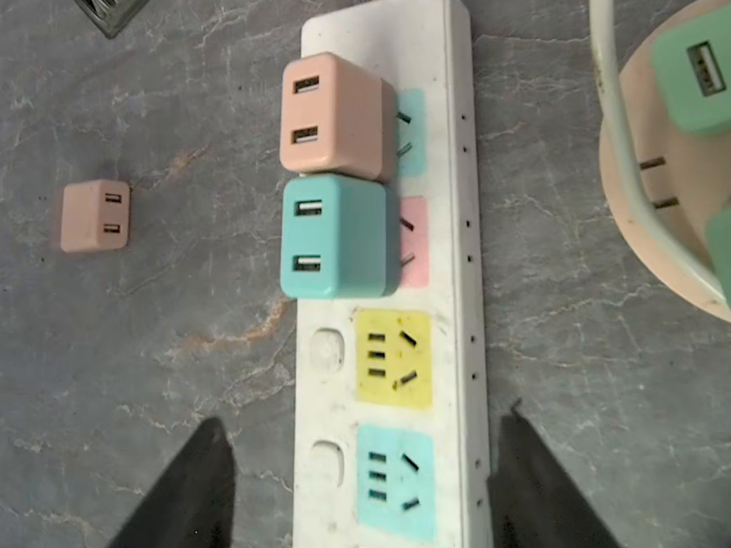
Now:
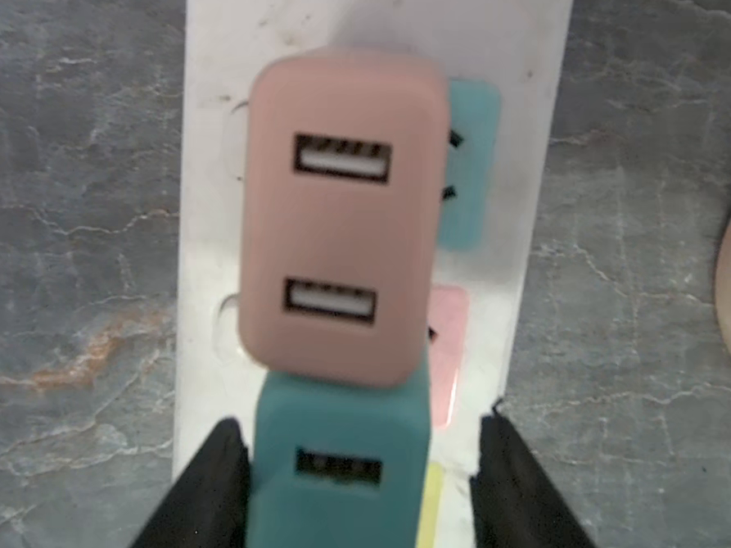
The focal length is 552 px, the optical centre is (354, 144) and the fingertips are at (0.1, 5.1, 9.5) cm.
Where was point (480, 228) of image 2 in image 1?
[425, 160]
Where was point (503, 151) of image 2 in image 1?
[429, 118]
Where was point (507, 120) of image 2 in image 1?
[428, 102]
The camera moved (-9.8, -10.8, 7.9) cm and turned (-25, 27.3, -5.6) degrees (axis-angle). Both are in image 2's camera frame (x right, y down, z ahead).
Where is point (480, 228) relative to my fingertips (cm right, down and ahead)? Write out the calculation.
Match in image 1: (425, 160)
Lens distortion: small
With the camera's turn undone = (425, 160) rotated by (25, -27.3, 5.6) degrees = (154, -112)
Disparity in y = -112 - 228 = -340 px
Pixels from centre = -112 - 144 = -256 px
Depth = (focal length * move down - pixels from centre * move ahead) / disparity = (552 * (-10.8) - (-256) * 7.9) / (-340) = (-5961.6 - (-2022.4)) / (-340) = -3939.2 / (-340) = 11.6 cm
Right of the camera ~ 2.6 cm
Down from the camera ~ 1.6 cm
From the fingertips = (right, down, depth) - fingertips = (2.6, 1.6, 11.6) - (0.1, 5.1, 9.5) = (2.5, -3.5, 2.1) cm
Would closing now pinch that exact spot? no
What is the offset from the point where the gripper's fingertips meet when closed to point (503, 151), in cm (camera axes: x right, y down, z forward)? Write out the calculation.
Match in image 1: (429, 118)
Lens distortion: small
With the camera's turn undone = (429, 118) rotated by (25, -27.3, 5.6) degrees = (162, -165)
Disparity in x = 162 - 503 = -341 px
Pixels from centre = 162 - 354 = -192 px
Depth = (focal length * move right - pixels from centre * move ahead) / disparity = (552 * (-9.8) - (-192) * 7.9) / (-341) = (-5409.6 - (-1516.8)) / (-341) = -3892.8 / (-341) = 11.4 cm
Right of the camera = (x - centre x) * depth / focal length = (503 - 354) * 11.4 / 552 = 3.1 cm
Down from the camera = (y - centre y) * depth / focal length = (151 - 144) * 11.4 / 552 = 0.1 cm
From the fingertips = (right, down, depth) - fingertips = (3.1, 0.1, 11.4) - (0.1, 5.1, 9.5) = (3.0, -5.0, 1.9) cm
Would closing now pinch that exact spot? no
